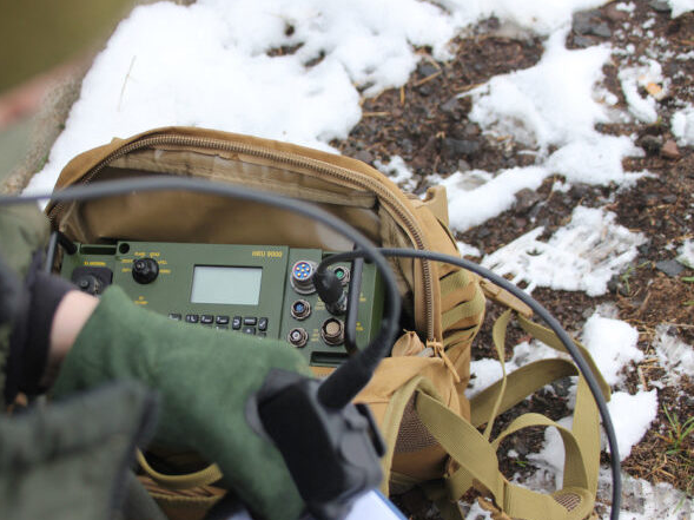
the military radio span	27 cm
true distance the backpack zipper at x=289, y=159 to the olive green glove at x=192, y=390	28 cm
depth reading for the military radio	100 cm
